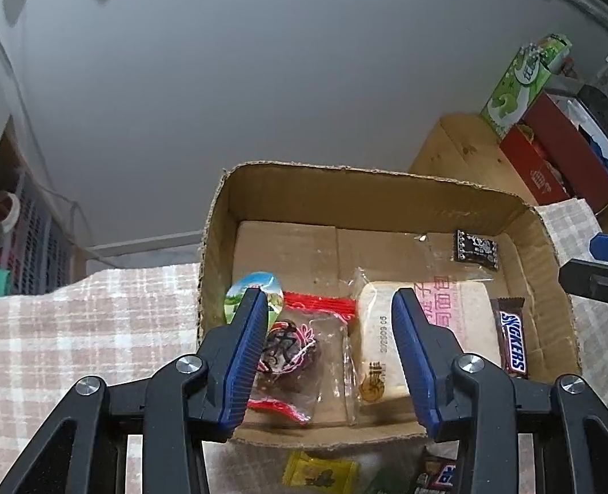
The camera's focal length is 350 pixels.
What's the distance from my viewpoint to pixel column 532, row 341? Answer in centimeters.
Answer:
24.4 cm
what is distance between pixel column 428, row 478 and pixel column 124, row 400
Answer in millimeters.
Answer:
204 mm
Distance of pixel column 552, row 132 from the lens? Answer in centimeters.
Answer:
63.7 cm
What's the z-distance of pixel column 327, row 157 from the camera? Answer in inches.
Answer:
33.0 in
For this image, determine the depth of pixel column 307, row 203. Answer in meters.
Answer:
0.259 m
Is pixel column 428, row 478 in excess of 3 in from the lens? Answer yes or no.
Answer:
yes
